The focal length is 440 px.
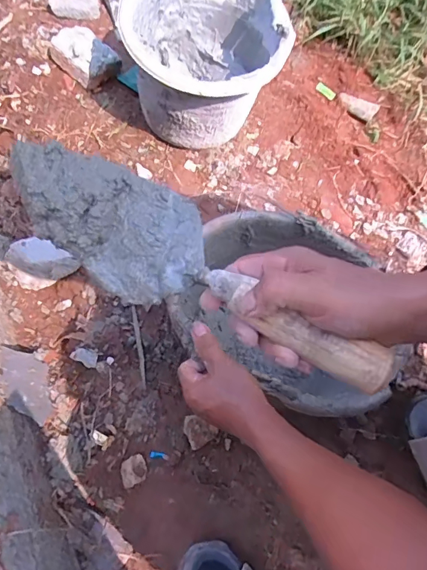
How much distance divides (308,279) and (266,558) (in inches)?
19.25

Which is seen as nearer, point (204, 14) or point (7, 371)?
point (7, 371)

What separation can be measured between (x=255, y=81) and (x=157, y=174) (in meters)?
0.237

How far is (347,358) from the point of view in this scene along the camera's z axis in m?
0.285

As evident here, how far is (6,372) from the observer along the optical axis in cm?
58.6

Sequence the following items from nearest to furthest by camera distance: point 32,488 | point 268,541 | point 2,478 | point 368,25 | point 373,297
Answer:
point 373,297
point 2,478
point 32,488
point 268,541
point 368,25

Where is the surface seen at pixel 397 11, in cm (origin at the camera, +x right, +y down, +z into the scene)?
(40.3, -60.1, 94.6)

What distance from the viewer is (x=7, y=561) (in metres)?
0.447

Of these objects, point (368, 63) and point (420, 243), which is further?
point (368, 63)

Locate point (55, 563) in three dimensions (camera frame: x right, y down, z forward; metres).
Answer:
(-0.182, 0.318, 0.519)

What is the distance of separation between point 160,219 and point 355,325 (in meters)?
0.162

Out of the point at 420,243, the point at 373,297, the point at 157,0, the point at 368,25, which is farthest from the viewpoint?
the point at 368,25

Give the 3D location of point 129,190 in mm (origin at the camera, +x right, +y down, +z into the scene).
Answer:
(-65, -73, 334)

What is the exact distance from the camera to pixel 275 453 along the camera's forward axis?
36.6 cm

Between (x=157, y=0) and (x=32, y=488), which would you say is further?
(x=157, y=0)

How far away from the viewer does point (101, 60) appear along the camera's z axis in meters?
0.759

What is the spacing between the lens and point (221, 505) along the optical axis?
603mm

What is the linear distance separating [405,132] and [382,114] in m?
0.064

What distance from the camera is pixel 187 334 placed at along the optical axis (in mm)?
480

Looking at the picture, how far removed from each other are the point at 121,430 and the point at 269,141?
55.7 centimetres

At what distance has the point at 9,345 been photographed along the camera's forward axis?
0.638m

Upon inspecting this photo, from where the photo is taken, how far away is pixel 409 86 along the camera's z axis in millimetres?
965

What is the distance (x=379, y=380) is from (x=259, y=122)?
64.2cm
